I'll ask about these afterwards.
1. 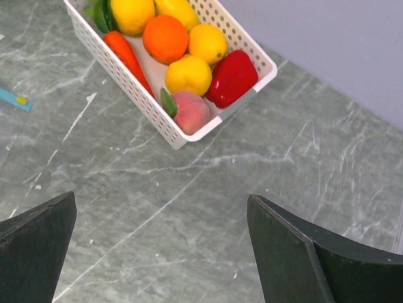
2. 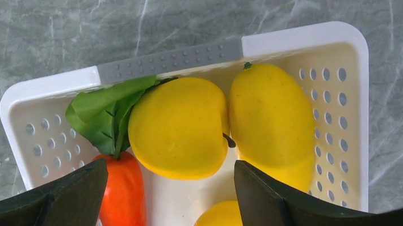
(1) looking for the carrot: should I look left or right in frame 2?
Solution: left
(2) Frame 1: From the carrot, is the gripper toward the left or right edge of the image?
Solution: right
